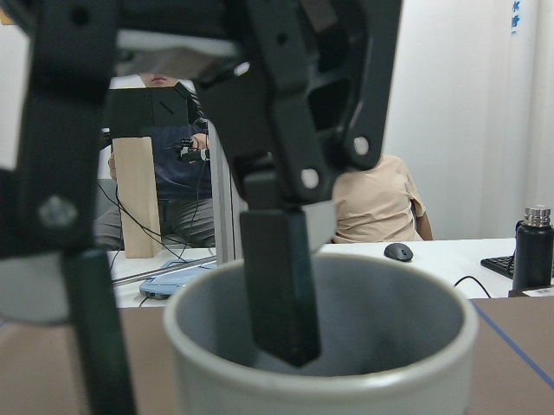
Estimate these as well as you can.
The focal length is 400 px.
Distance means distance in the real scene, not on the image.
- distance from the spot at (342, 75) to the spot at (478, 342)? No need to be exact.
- 57 cm
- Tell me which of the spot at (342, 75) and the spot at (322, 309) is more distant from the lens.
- the spot at (322, 309)
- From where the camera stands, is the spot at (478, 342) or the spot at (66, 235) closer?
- the spot at (66, 235)
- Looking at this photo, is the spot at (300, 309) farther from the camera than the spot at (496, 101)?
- no
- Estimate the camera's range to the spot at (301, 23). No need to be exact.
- 12 cm
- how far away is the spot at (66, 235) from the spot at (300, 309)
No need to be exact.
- 7 cm
